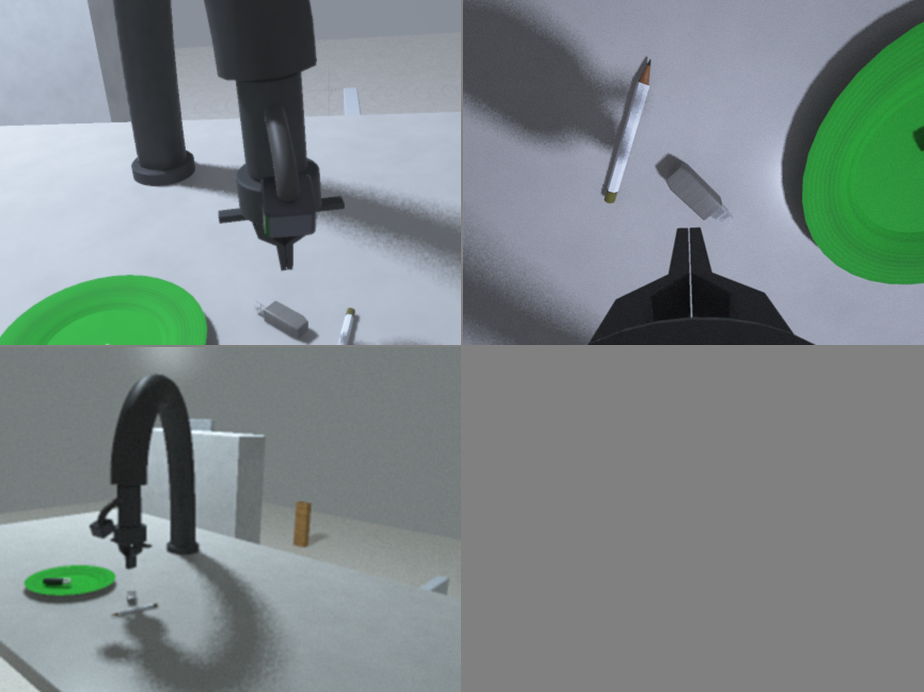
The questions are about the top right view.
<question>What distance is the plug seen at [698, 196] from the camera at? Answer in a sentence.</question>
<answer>The scene depth at the plug seen at [698, 196] is 0.150 m.</answer>
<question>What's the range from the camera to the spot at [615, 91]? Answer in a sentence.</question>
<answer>The camera sees the spot at [615, 91] at a depth of 0.140 m.</answer>
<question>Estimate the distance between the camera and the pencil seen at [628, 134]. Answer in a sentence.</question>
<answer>From where the picture was taken, the pencil seen at [628, 134] is about 0.142 m away.</answer>
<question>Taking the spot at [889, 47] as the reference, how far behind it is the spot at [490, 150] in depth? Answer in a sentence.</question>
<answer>From the viewpoint, the spot at [490, 150] is farther than the spot at [889, 47] by approximately 0.033 m.</answer>
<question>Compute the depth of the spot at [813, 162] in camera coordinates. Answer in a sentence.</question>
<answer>The camera sees the spot at [813, 162] at a depth of 0.142 m.</answer>
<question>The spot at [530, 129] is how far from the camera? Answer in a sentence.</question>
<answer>From the viewpoint of this photo, the spot at [530, 129] is 0.148 m away.</answer>
